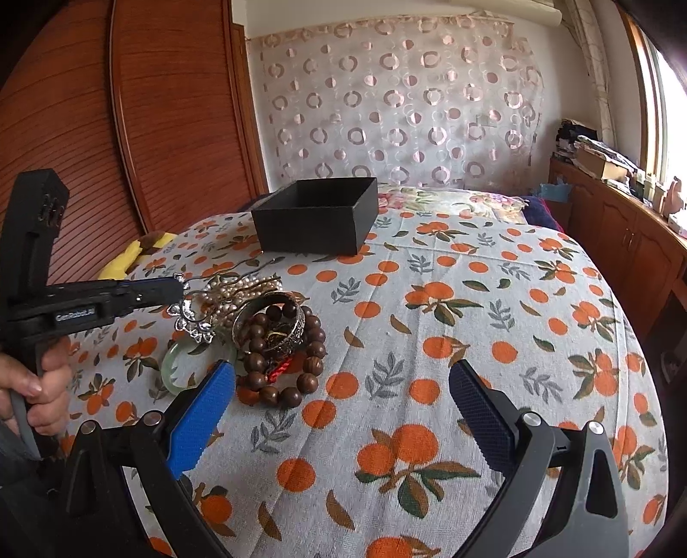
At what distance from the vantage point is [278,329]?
0.201 meters

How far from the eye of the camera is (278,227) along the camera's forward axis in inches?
11.51

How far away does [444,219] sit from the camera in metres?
0.341

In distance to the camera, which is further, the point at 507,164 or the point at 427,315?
the point at 507,164

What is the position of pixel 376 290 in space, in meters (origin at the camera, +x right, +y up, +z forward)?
(0.031, -0.001, 0.236)

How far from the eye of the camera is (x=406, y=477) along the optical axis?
0.110m

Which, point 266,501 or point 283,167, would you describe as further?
point 283,167

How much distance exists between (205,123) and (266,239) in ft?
3.528

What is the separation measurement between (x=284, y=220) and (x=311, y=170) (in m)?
2.121

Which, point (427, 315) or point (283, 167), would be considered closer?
point (427, 315)

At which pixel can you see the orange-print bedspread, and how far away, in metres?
[472,300], 0.210 metres

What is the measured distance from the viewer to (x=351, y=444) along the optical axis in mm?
130

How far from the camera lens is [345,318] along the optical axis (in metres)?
0.213

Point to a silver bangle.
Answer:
(270, 317)

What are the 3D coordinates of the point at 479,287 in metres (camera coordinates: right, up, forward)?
(0.127, 0.002, 0.222)

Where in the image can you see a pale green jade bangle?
(171, 365)

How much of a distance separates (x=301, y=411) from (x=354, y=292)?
0.395 feet

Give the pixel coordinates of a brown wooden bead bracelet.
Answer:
(279, 373)

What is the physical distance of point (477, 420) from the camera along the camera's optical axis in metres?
0.078

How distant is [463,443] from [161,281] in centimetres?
22.7

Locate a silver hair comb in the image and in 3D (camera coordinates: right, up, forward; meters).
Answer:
[191, 317], at (-0.121, -0.023, 0.188)

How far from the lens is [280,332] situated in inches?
7.71
